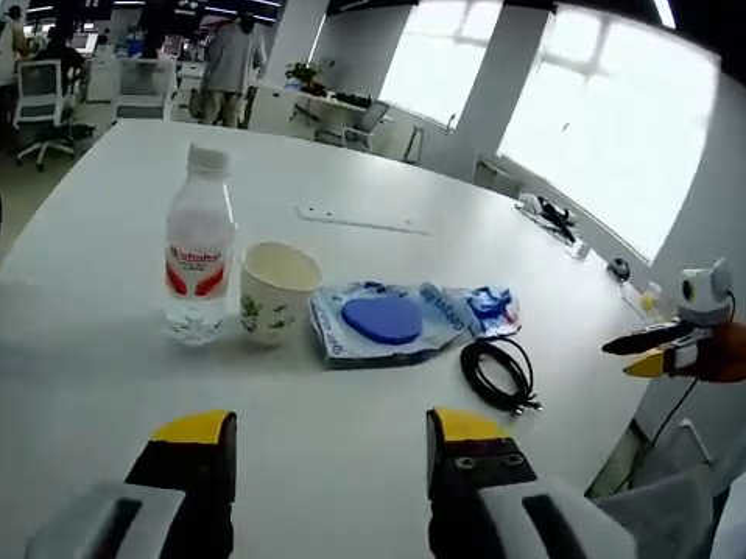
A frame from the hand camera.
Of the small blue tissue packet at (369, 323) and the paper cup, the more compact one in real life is the paper cup.
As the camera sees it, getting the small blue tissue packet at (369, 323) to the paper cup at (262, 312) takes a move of 102 mm left, 24 mm up and 90 mm back.
